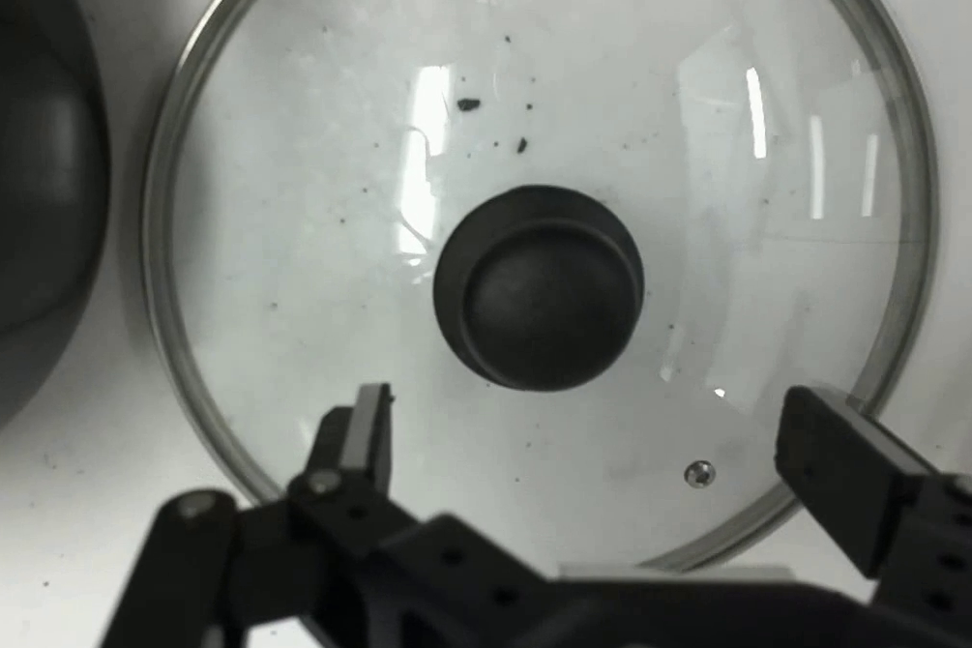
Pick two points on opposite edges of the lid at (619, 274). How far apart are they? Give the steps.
Actual span ≈ 25.7 cm
Edges: (147, 274), (926, 274)
Span in the image = 926 − 147 = 779 px
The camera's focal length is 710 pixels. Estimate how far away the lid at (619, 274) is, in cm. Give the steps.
Distance from the camera = focal length × actual span ÷ span in the image = 710 × 25.7 ÷ 779 = 23.4 cm
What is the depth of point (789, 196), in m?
0.228
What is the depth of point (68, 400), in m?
0.249
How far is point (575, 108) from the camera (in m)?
0.221
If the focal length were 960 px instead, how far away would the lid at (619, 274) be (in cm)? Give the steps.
Distance from the camera = focal length × actual span ÷ span in the image = 960 × 25.7 ÷ 779 = 31.7 cm
